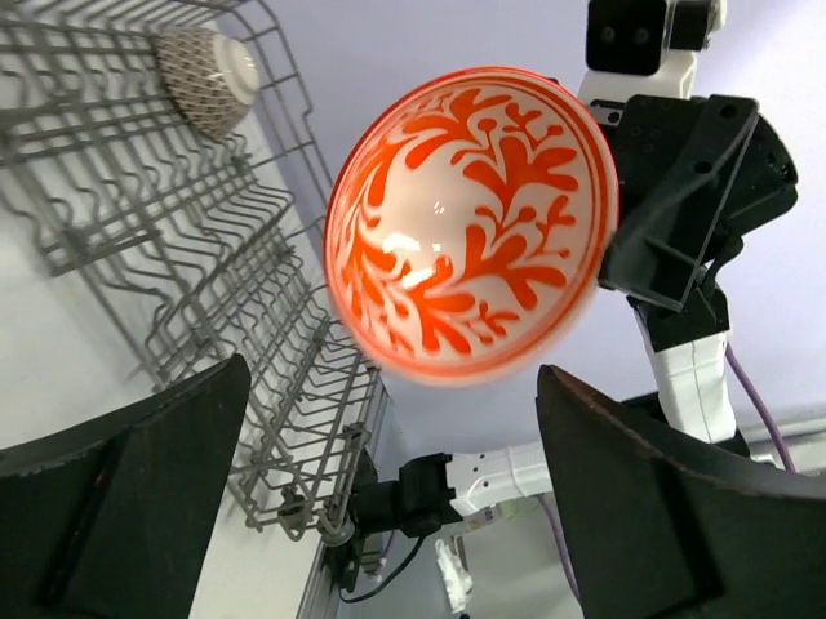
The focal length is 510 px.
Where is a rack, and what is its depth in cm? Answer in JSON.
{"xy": [176, 225], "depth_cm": 46.8}
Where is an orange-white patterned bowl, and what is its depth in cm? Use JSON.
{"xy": [474, 203], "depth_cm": 19.7}
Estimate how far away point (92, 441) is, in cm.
8.4
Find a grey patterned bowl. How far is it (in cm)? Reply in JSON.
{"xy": [208, 67], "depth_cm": 50.2}
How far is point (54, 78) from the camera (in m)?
0.374
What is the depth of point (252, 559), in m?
0.458
